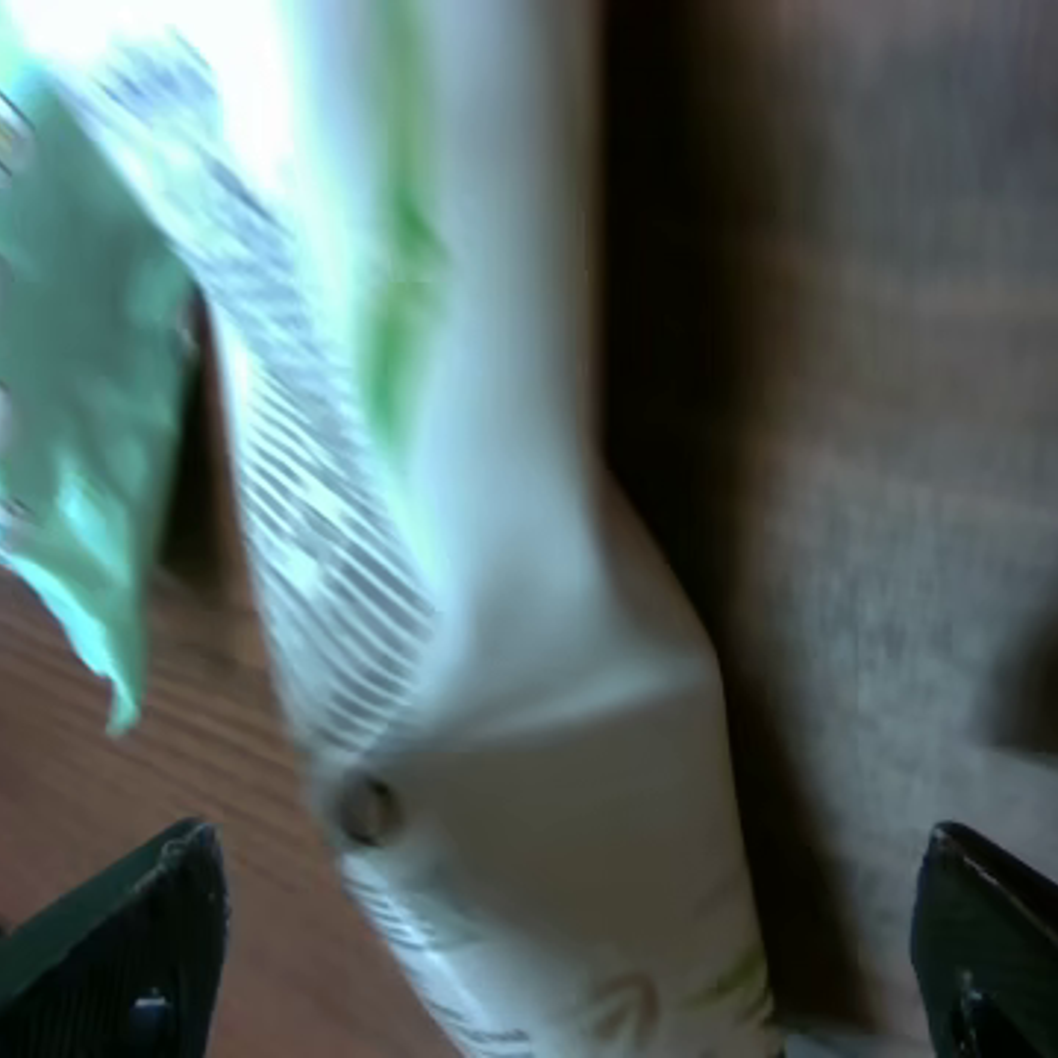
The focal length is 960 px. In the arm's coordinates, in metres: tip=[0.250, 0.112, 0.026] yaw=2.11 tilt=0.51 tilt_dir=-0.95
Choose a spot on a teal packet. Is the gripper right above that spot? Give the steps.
Teal packet: at (4, 274)
Going straight down, the gripper lands at: (583, 849)
Offset right in the picture ~ -0.083 m
Offset up in the picture ~ 0.048 m
Picture right, in the arm's axes = (cos(yaw), sin(yaw)) = (cos(2.11), sin(2.11)) = (-0.513, 0.858)
Picture up, in the arm's axes = (-sin(yaw), cos(yaw)) = (-0.858, -0.513)
Move = offset right * picture right + offset up * picture up = -0.083 * (-0.513, 0.858) + 0.048 * (-0.858, -0.513) = (0.001, -0.096) m
Goal = tip + move = (0.250, 0.112) + (0.001, -0.096) = (0.251, 0.016) m
Distance to move = sqrt(0.001**2 + (-0.096)**2) = 0.096 m
Lined up (within 0.02 m)? 0.096 >= 0.02, so no
